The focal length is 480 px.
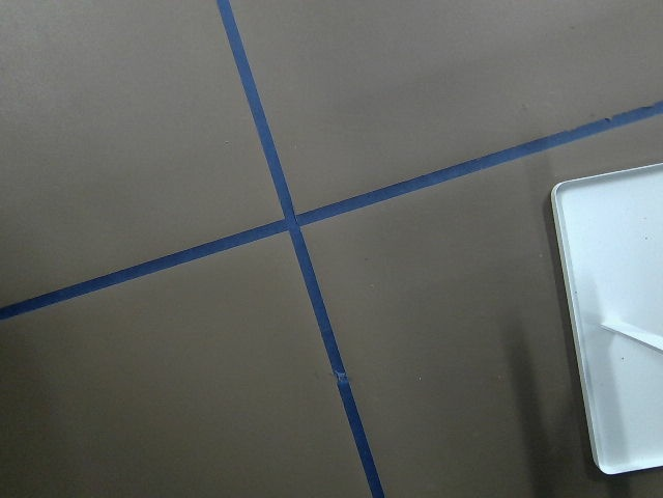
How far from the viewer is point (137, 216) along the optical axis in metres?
0.397

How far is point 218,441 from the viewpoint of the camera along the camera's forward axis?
15.95 inches

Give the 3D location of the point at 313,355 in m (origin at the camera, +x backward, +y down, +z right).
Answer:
(-0.399, 0.086, -0.015)

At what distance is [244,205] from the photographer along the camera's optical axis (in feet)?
1.293

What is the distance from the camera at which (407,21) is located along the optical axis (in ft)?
1.255

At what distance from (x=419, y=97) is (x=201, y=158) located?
0.182 m

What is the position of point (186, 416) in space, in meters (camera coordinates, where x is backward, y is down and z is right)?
(-0.405, 0.138, -0.122)

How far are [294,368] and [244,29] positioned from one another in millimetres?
278

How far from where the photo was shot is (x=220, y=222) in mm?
395

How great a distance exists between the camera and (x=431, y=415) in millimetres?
399

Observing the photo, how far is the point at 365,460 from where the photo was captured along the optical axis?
1.320 ft

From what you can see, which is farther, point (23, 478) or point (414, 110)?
point (23, 478)

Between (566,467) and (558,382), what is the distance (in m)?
0.072

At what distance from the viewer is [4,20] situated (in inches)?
15.42

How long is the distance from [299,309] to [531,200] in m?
0.207

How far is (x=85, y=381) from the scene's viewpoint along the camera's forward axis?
1.330 ft

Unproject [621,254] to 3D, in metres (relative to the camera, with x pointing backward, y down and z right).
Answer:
(-0.386, 0.002, 0.232)

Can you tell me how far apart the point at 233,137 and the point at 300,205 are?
0.078 meters

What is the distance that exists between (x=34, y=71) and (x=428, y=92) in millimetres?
321

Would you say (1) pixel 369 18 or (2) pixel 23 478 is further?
(2) pixel 23 478
